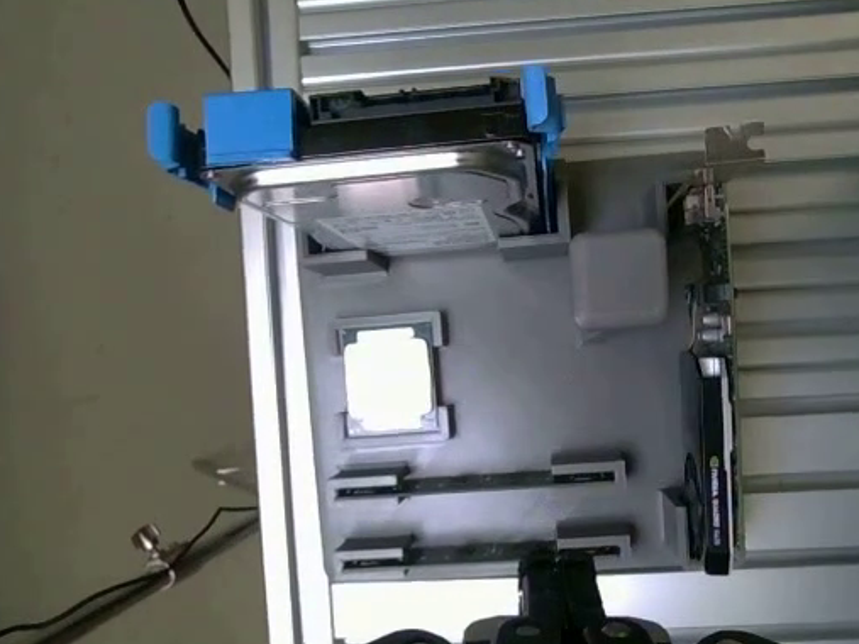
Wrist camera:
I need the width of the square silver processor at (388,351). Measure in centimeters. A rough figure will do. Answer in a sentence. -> The square silver processor at (388,351) measures 5 centimeters across.
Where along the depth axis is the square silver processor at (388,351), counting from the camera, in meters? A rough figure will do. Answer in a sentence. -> From the lens, the square silver processor at (388,351) is about 0.33 meters away.
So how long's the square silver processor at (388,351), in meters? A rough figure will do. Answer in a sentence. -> Physically, the square silver processor at (388,351) is about 0.06 meters in length.
